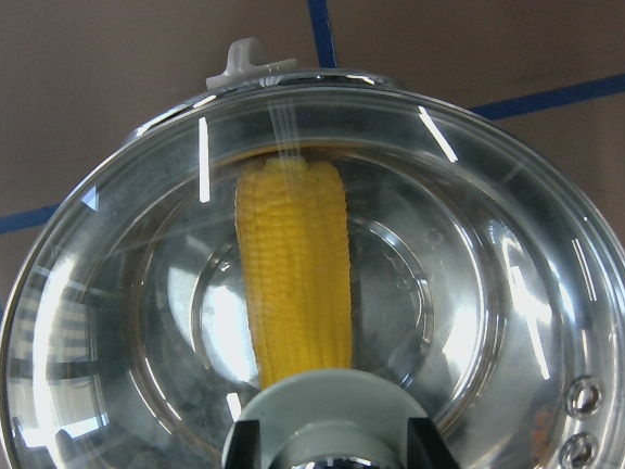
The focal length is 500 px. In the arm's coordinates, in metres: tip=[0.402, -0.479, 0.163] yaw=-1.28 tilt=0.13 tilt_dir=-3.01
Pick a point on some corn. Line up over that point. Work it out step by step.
Corn: at (289, 201)
Spot straight below the gripper: (333, 445)
Gap right in the image ~ -0.015 m
Gap up in the image ~ 0.071 m
Image right, in the arm's axes = (cos(yaw), sin(yaw)) = (cos(-1.28), sin(-1.28)) = (0.287, -0.958)
Image up, in the arm's axes = (-sin(yaw), cos(yaw)) = (0.958, 0.287)
Move = gap right * image right + gap up * image up = -0.015 * (0.287, -0.958) + 0.071 * (0.958, 0.287) = (0.064, 0.035) m
New position = tip + move = (0.402, -0.479) + (0.064, 0.035) = (0.466, -0.444) m
Distance to move = sqrt(0.064**2 + 0.035**2) = 0.073 m
Already lined up (within 0.02 m)? 0.073 >= 0.02, so no
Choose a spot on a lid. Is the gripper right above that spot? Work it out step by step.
Lid: at (492, 290)
Spot straight below the gripper: (333, 445)
Gap right in the image ~ 0.086 m
Gap up in the image ~ 0.020 m
Image right, in the arm's axes = (cos(yaw), sin(yaw)) = (cos(-1.28), sin(-1.28)) = (0.287, -0.958)
Image up, in the arm's axes = (-sin(yaw), cos(yaw)) = (0.958, 0.287)
Move = gap right * image right + gap up * image up = 0.086 * (0.287, -0.958) + 0.020 * (0.958, 0.287) = (0.044, -0.077) m
New position = tip + move = (0.402, -0.479) + (0.044, -0.077) = (0.446, -0.556) m
Distance to move = sqrt(0.044**2 + (-0.077)**2) = 0.089 m
Lined up (within 0.02 m)? 0.089 >= 0.02, so no
